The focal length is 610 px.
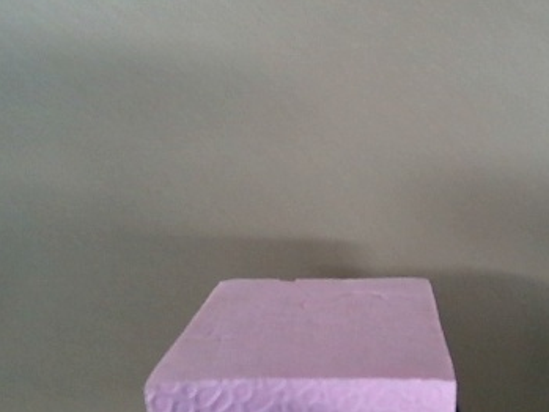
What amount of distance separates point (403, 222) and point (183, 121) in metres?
0.088

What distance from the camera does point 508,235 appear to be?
213 millimetres

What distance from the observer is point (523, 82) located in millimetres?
201

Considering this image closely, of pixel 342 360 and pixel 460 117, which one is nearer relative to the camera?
pixel 342 360

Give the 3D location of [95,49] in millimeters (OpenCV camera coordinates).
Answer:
(-63, -56, 228)

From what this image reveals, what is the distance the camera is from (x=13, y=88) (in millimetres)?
237

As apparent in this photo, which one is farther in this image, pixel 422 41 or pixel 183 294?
pixel 183 294

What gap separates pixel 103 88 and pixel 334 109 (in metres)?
0.085

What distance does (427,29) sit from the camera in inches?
8.03

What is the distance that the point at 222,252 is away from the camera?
23.6 centimetres

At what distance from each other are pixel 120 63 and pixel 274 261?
0.298ft

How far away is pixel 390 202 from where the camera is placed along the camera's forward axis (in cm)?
21.9

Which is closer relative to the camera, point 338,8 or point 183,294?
point 338,8

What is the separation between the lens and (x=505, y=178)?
209mm

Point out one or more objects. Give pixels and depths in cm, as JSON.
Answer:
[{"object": "pale pink block", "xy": [304, 365], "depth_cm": 11.9}]

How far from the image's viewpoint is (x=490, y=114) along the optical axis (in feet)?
0.675

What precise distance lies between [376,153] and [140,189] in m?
0.089

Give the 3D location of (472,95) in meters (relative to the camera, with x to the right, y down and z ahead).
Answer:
(0.069, -0.039, 0.206)
